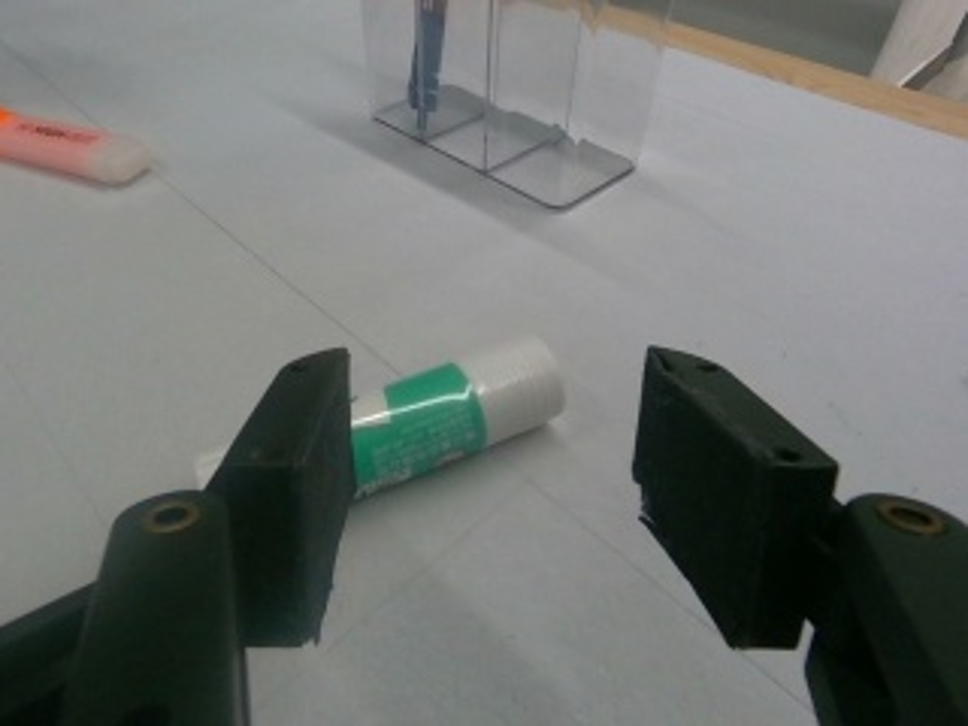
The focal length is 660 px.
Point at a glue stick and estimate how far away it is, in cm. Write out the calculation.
Position in the image: (418, 415)
Edges: (433, 366), (467, 454)
Size in the image = sqrt((467 - 433)**2 + (454 - 366)**2) = 94 px
True size ~ 2.5 cm
Depth = focal length * true size / size in the image = 660 * 2.5 / 94 = 17.6 cm
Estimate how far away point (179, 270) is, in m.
0.25
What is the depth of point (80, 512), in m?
0.17
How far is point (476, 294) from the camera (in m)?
0.23
